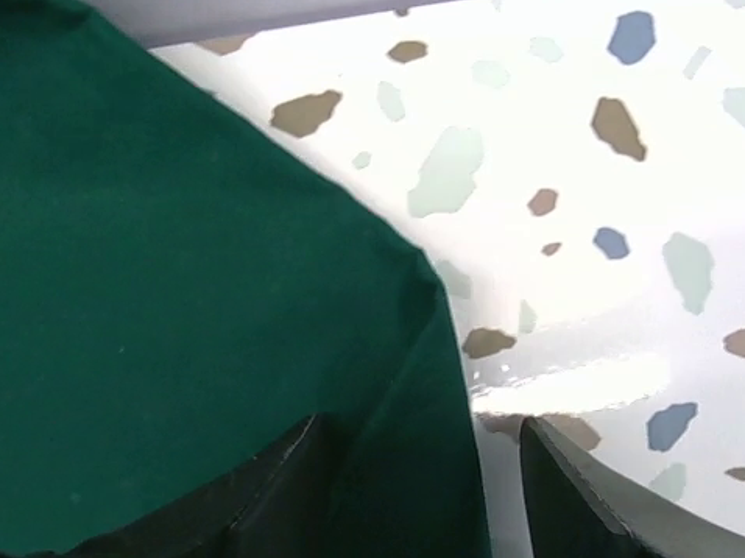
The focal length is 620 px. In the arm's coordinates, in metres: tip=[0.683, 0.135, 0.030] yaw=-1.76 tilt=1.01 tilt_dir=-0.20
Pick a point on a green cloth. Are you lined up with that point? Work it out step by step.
Green cloth: at (148, 290)
Going straight down, the gripper lands at: (424, 432)
Offset right in the image ≈ -0.068 m
Offset up in the image ≈ 0.034 m
Image right, in the arm's axes = (cos(yaw), sin(yaw)) = (cos(-1.76), sin(-1.76)) = (-0.188, -0.982)
Image up, in the arm's axes = (-sin(yaw), cos(yaw)) = (0.982, -0.188)
Move = offset right × image right + offset up × image up = -0.068 × (-0.188, -0.982) + 0.034 × (0.982, -0.188) = (0.046, 0.060) m
Goal = tip + move = (0.683, 0.135) + (0.046, 0.060) = (0.729, 0.195) m
Length of the move = √(0.046² + 0.060²) = 0.076 m
Lined up (within 0.02 m)? 0.076 ≥ 0.02, so no
